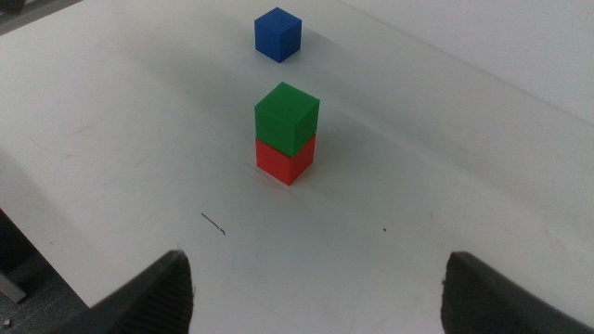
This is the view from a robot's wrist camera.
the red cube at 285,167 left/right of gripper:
left
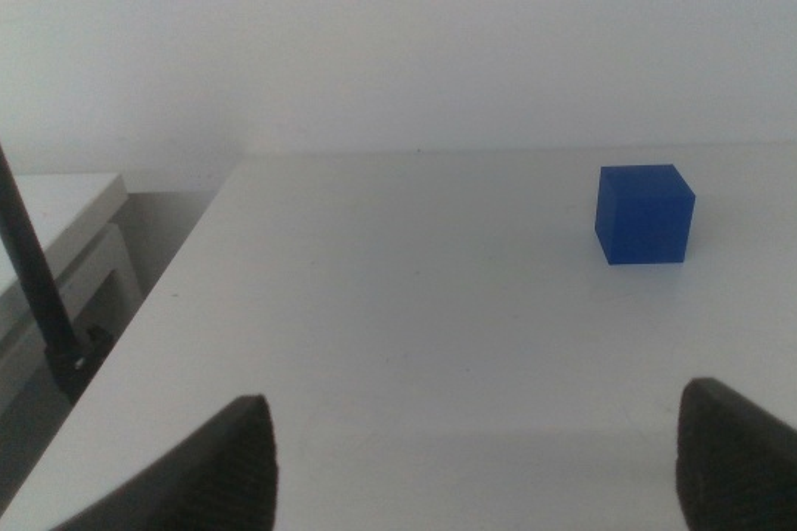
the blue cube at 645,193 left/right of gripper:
right
